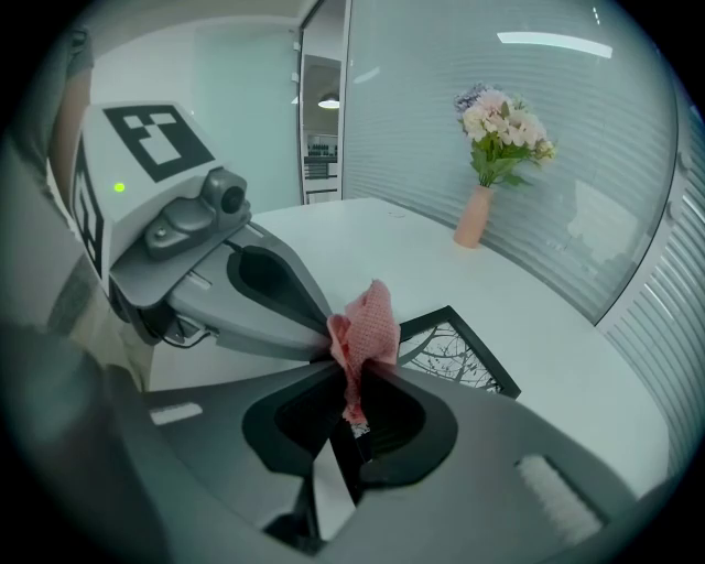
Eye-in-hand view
1. What's the distance to the pink cloth located at [365, 323] from the camera position (cm)?
10.6 centimeters
2. Estimate, in the real 3D scene, the distance from the pink cloth located at [365, 323] to the spot at pixel [453, 179]. [cm]
47.0 centimeters
3. Seen from the camera, which is farther off, the spot at pixel [264, 177] or the spot at pixel [453, 179]?
the spot at pixel [264, 177]
4. Estimate how far from the lens the spot at pixel [404, 142] is. [cm]
43.9 centimeters
